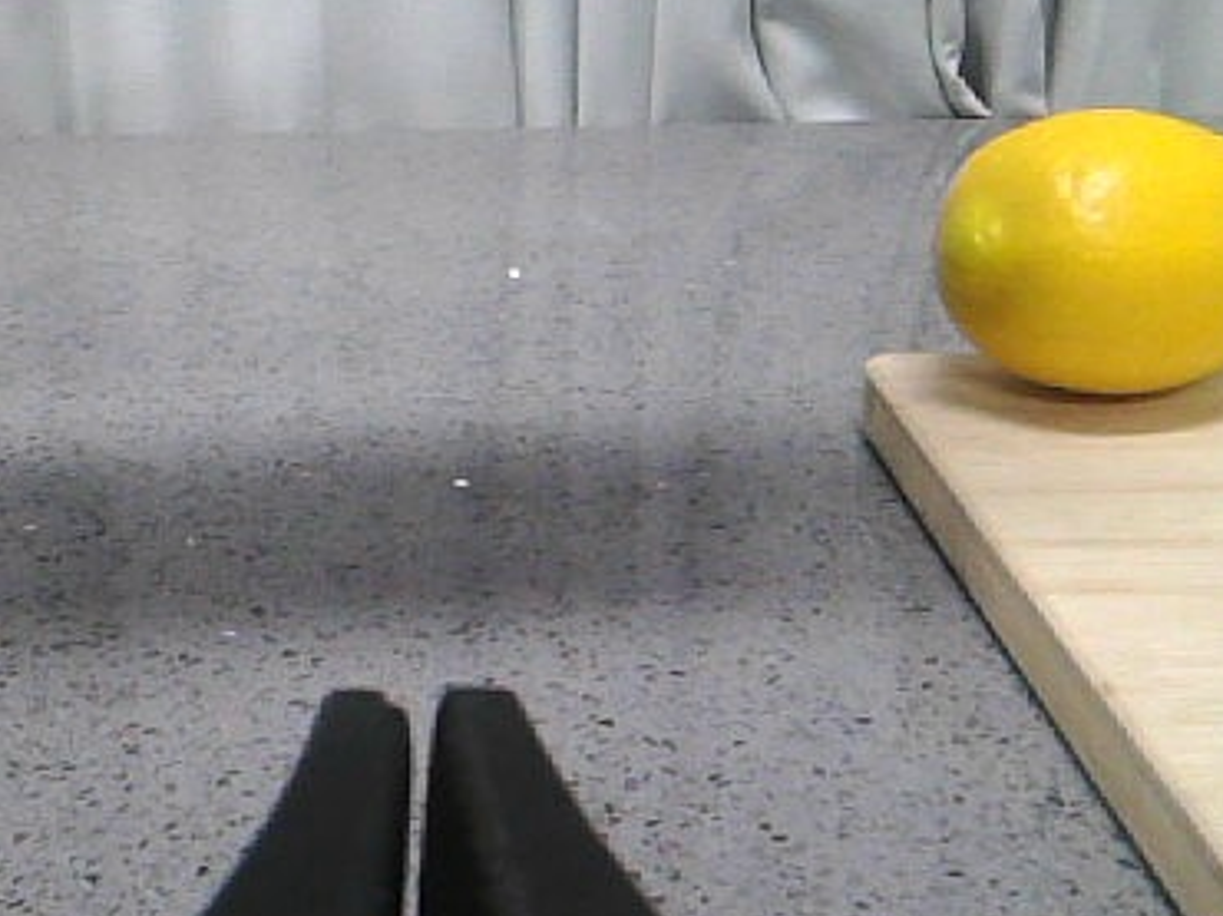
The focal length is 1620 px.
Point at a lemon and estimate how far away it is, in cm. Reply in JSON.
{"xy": [1115, 249], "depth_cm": 34.1}
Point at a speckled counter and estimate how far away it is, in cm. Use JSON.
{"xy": [28, 547], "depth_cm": 35.8}
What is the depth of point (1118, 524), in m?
0.322
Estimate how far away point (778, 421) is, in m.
0.417
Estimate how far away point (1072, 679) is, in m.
0.279
